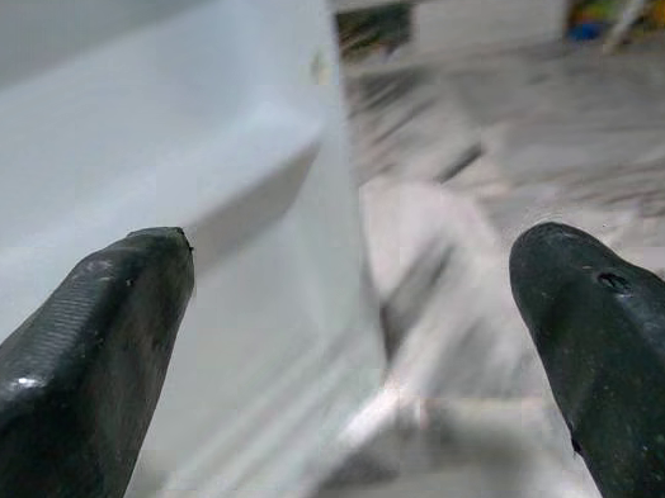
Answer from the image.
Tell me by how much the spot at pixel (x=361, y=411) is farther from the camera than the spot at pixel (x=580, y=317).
By about 0.799 m.
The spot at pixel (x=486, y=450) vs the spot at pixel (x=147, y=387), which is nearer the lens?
Going with the spot at pixel (x=147, y=387).
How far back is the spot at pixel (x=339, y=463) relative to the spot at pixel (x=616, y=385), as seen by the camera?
0.770 m farther.
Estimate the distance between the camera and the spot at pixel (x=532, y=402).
Roughly 0.874 m.
